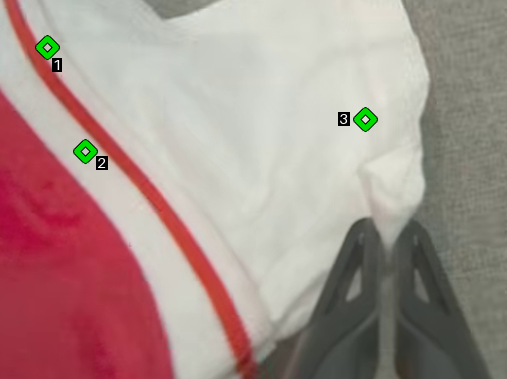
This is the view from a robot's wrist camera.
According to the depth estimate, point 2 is 13.4 centimetres from the camera.
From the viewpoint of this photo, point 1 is 14.5 centimetres away.
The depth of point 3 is 12.9 centimetres.
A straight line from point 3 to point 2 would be 6.7 centimetres long.
